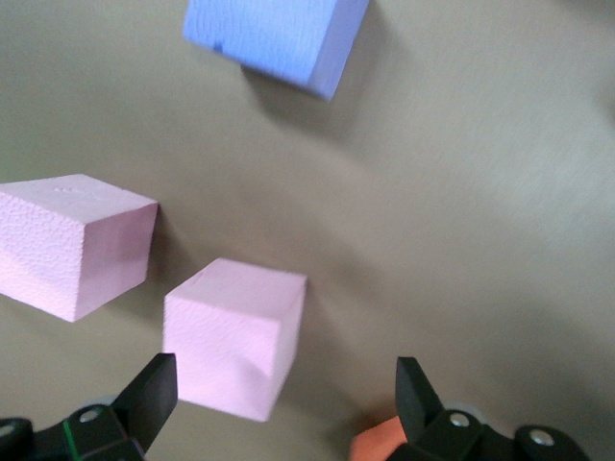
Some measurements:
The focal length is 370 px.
For the log: distance between the spot at pixel (99, 179) and the pink block at pixel (233, 336)? (Unit: centimetres) Answer: 14.8
Is the pink block at pixel (233, 336) out past 38 centimetres from the camera? Answer: No.
Depth of the spot at pixel (161, 59) minus depth of the spot at pixel (257, 381)? (Unit: centimetres) Answer: 3.2
I need to know if the spot at pixel (276, 255) is closer than 47 centimetres to the camera. Answer: Yes.
how about the spot at pixel (181, 97), is it farther than 33 centimetres from the camera Answer: No.
between the spot at pixel (383, 167) and the spot at pixel (99, 179) which is further from camera Answer: spot at pixel (99, 179)
